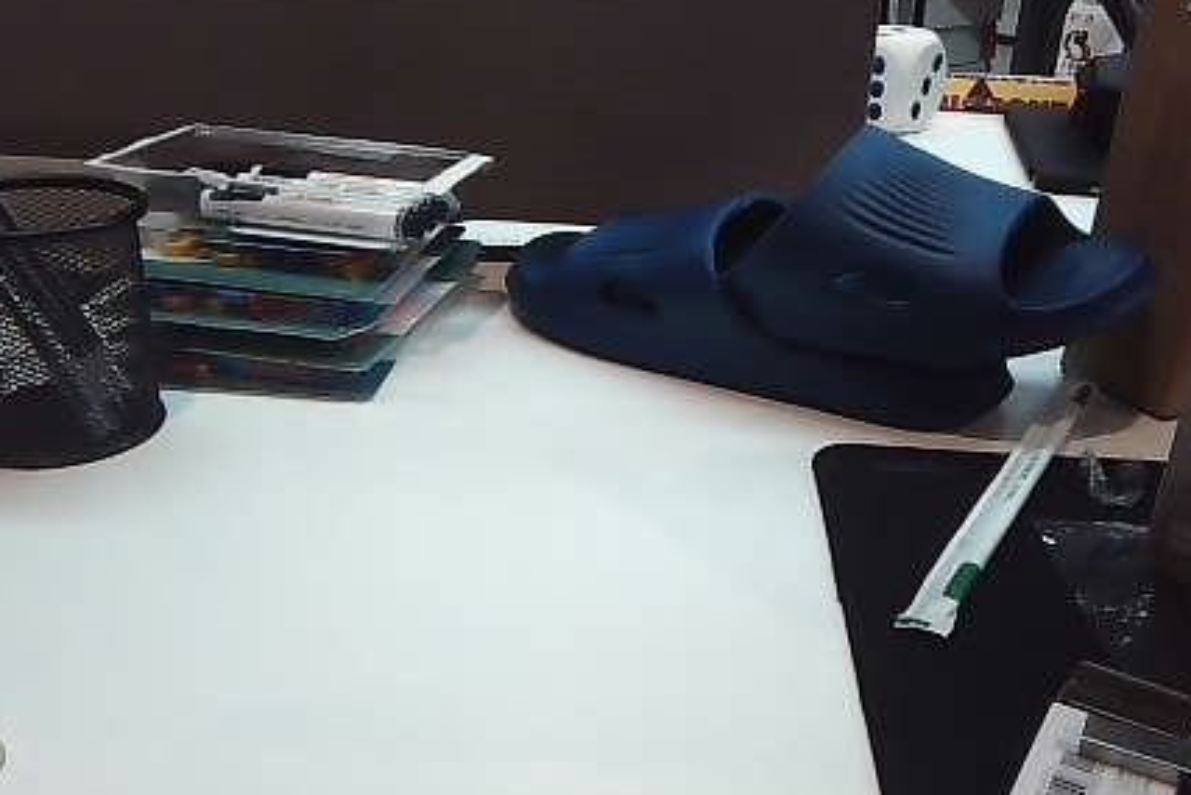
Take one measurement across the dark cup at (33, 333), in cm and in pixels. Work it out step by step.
Actual size ≈ 12.7 cm
Endpoints: (19, 179), (46, 467)
Size in the image = √((46 − 19)² + (467 − 179)²) = 289 px
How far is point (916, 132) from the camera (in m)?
1.192
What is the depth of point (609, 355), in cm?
64.4
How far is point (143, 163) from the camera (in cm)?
65.4
